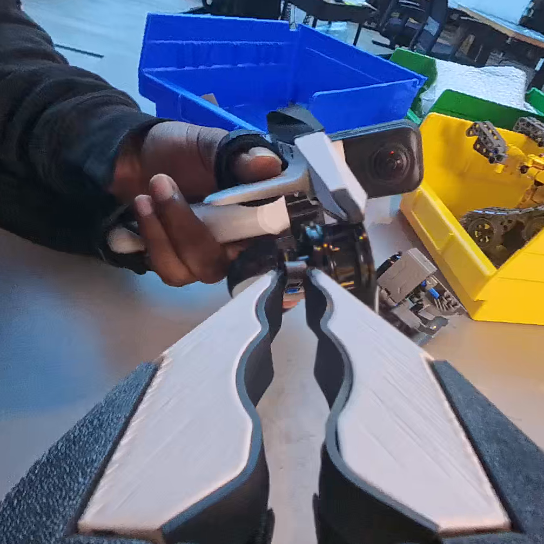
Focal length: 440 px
How far from the camera would you say the surface at x=51, y=522 is, in millimetres? Tell me briefly.
Answer: The z-distance from the camera to the surface at x=51, y=522 is 62 millimeters.
How far from the camera would you say the surface at x=192, y=52 is, in millimetres? Tell me briefly.
Answer: The z-distance from the camera to the surface at x=192, y=52 is 536 millimeters.
How far from the camera would you say the surface at x=478, y=170 is, in millimetres? Tell me briefly.
Answer: The z-distance from the camera to the surface at x=478, y=170 is 484 millimeters.
How far from the camera would you say the surface at x=482, y=502 is, in millimetres? Tell me briefly.
Answer: The z-distance from the camera to the surface at x=482, y=502 is 61 millimeters.
How far from the camera would you say the surface at x=196, y=74 is, in millimetres? Tell me briefly.
Answer: The z-distance from the camera to the surface at x=196, y=74 is 554 millimeters.
How far from the camera would you say the surface at x=139, y=125 is, in millimetres? Tell me briefly.
Answer: The z-distance from the camera to the surface at x=139, y=125 is 267 millimeters.
From the camera, how far is the surface at x=24, y=22, in millimetres? Tell me briefly.
Answer: The range from the camera to the surface at x=24, y=22 is 339 millimeters.
What's the length of the vector from the surface at x=139, y=125 to the surface at x=51, y=522, in millimetres? Tell me briefly.
Answer: The straight-line distance between the surface at x=139, y=125 and the surface at x=51, y=522 is 241 millimeters.
